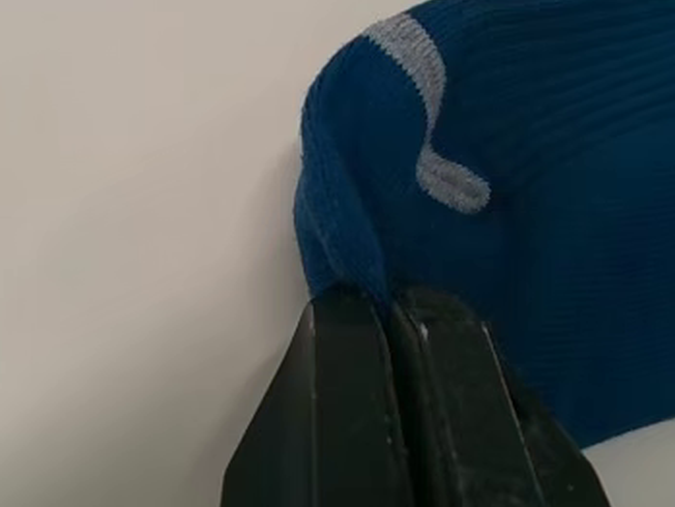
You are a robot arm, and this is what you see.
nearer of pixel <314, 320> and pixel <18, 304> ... pixel <314, 320>
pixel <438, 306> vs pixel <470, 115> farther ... pixel <470, 115>
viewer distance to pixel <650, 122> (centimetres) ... 12.8
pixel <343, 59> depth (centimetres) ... 10.0
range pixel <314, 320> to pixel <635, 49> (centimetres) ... 8.5
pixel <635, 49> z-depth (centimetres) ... 13.0
